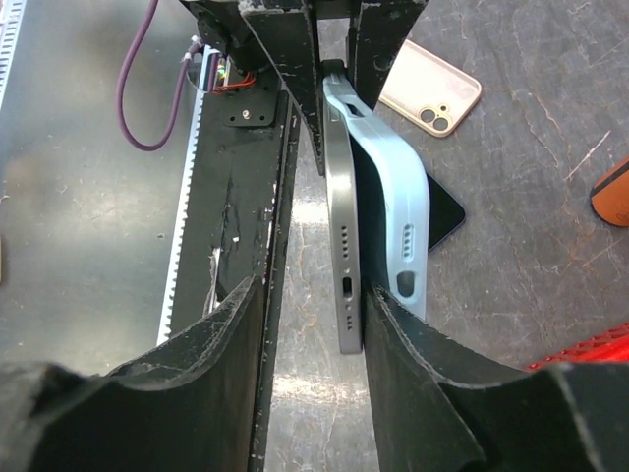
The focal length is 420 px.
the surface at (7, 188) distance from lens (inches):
24.1
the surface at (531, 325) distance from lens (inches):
16.2
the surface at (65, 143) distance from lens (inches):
23.8
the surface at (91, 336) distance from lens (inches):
20.9
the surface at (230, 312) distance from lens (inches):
4.3
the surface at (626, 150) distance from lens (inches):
16.6
